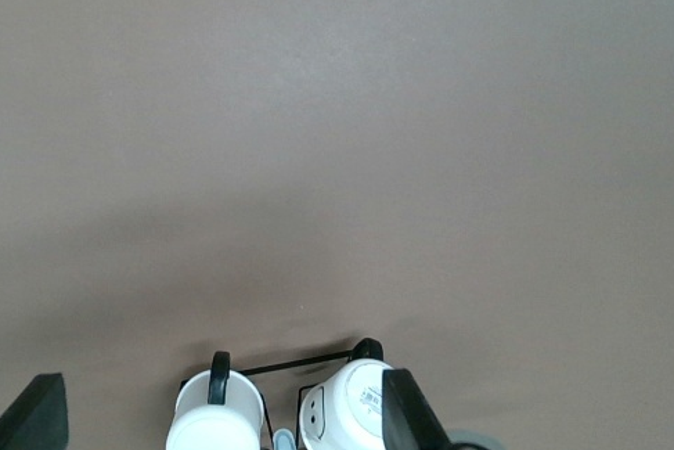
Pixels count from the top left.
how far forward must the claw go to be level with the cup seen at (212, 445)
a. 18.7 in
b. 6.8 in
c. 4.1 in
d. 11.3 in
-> d
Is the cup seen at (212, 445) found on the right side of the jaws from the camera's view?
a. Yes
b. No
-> b
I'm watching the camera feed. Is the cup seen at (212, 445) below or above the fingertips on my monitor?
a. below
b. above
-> a
